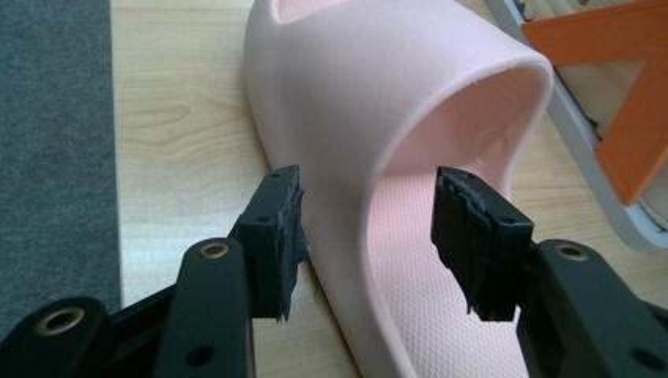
How much distance separates the camera from the point at (x=352, y=66)?
Answer:
11.8 cm
is the camera less than 4 cm away from the point at (x=476, y=254)
(yes/no)
Answer:
no
Do you think the point at (x=90, y=232) or the point at (x=382, y=22) is closer to the camera?
Answer:
the point at (x=382, y=22)
distance camera the point at (x=470, y=222)
Answer:
8.5 cm
In this picture, how far from the camera is the point at (x=35, y=140)?
Answer:
75.2 cm
What is the depth value of the point at (x=16, y=274)?
Answer:
65.6 cm
